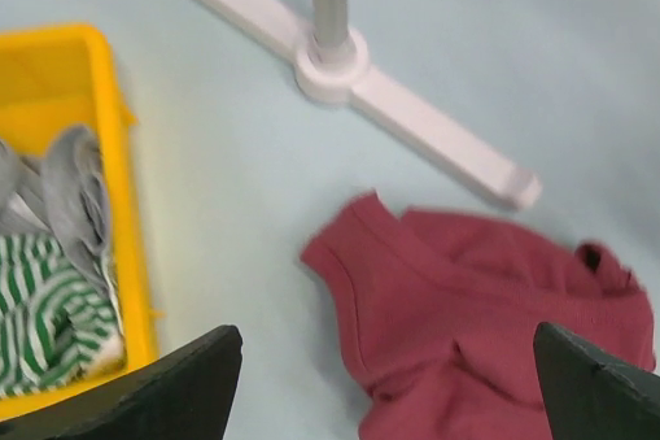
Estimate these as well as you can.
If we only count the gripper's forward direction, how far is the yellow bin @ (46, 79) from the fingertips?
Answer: 26 centimetres.
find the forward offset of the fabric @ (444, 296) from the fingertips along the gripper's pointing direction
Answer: 11 centimetres.
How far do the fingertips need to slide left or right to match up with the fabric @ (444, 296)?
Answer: Right 3 centimetres.
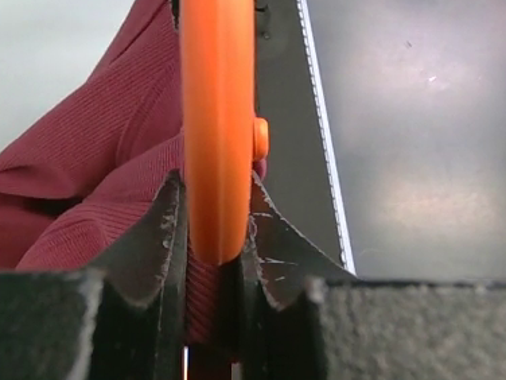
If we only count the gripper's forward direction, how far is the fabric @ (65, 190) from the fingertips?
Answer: 10 centimetres.
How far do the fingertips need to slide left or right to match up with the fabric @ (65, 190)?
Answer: Left 10 centimetres.
